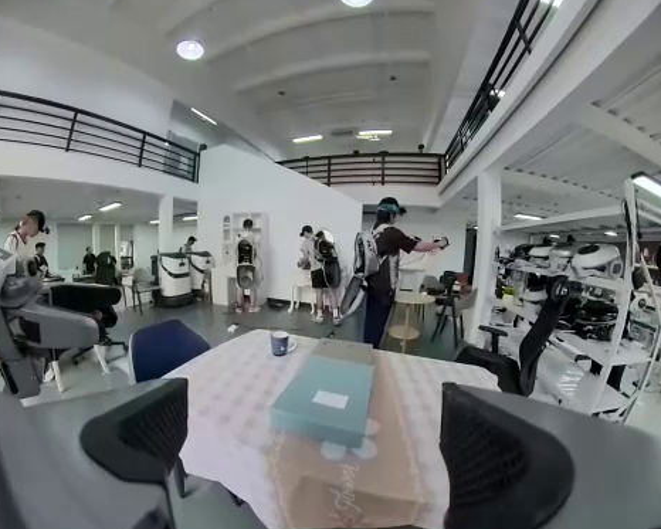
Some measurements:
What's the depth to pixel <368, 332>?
2.13 metres
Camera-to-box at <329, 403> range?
0.49 metres
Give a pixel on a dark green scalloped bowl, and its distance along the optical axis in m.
I don't see the dark green scalloped bowl anywhere in the frame.
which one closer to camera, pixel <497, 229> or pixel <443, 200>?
pixel <497, 229>
